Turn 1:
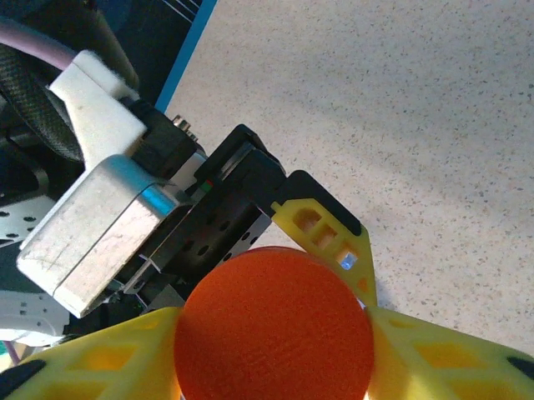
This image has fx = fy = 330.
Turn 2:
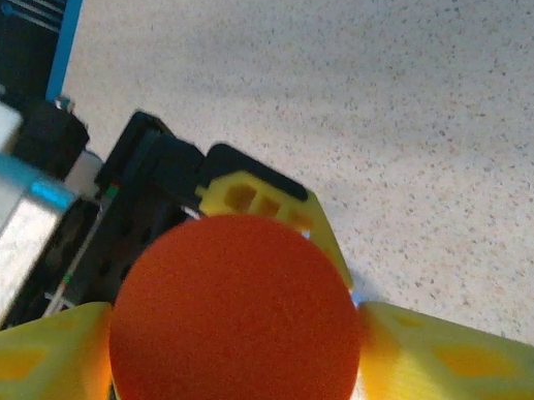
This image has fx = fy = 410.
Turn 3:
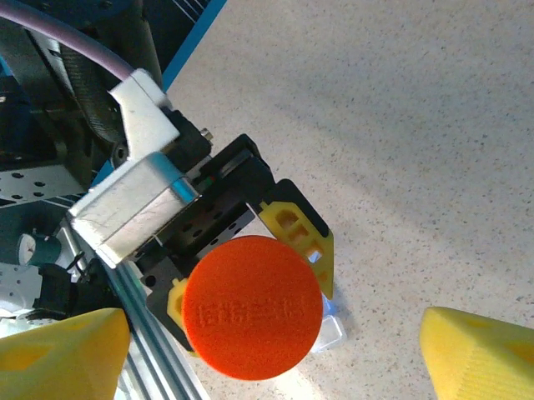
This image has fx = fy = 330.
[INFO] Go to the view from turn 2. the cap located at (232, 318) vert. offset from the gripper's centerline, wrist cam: up by 0.5 in
